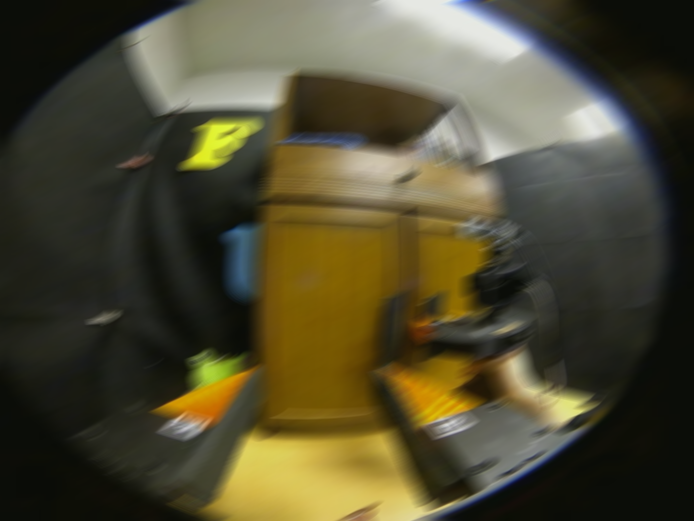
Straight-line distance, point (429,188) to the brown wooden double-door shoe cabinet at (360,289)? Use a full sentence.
Between point (429,188) and the brown wooden double-door shoe cabinet at (360,289), the distance is 29 centimetres.

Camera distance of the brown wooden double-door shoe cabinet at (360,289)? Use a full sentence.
The estimated depth of the brown wooden double-door shoe cabinet at (360,289) from the camera is 42 centimetres.

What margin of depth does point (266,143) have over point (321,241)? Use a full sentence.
Behind point (321,241), at a greater camera distance, sits point (266,143), by 47 centimetres.

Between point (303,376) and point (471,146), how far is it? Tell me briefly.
Point (471,146) and point (303,376) sit about 83 centimetres from each other.

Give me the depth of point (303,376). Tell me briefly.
The distance between the lens and point (303,376) is 39 centimetres.

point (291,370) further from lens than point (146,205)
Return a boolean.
false

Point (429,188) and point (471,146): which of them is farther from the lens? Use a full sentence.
Measured from the camera, the farther of point (429,188) and point (471,146) is point (471,146).

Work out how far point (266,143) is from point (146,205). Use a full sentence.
Measured in 3D, the distance from point (266,143) to point (146,205) is 61 centimetres.

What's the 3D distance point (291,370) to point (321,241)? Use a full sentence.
Measured in 3D, the distance from point (291,370) to point (321,241) is 28 centimetres.

